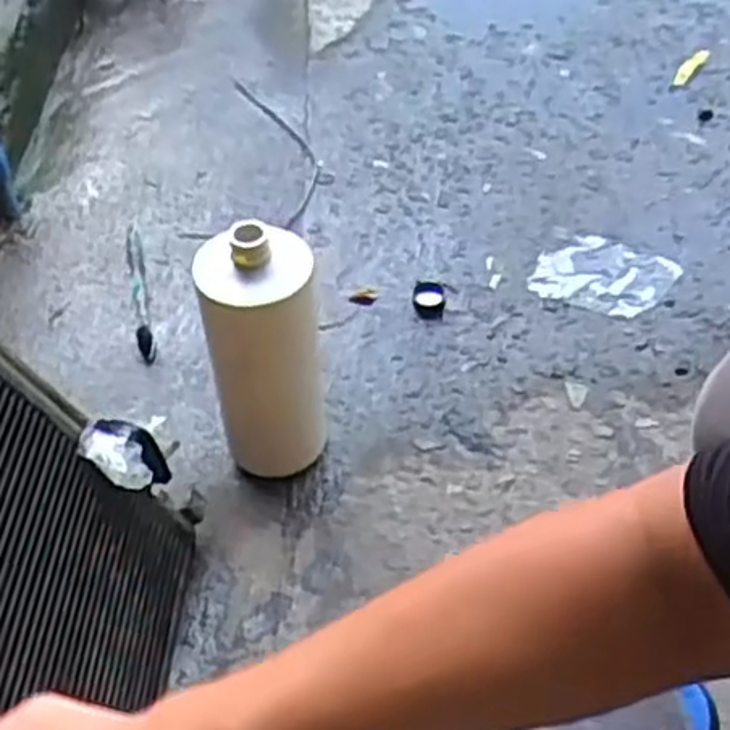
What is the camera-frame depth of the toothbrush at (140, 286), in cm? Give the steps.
Edges: (131, 224), (149, 364)
Real size parallel to the image plane ≈ 13.1 cm
Apparent size = √((149 − 131)² + (364 − 224)²) = 141 px
Focal length ≈ 1020 px
Depth = focal length × real size ÷ apparent size = 1020 × 13.1 ÷ 141 = 94.8 cm
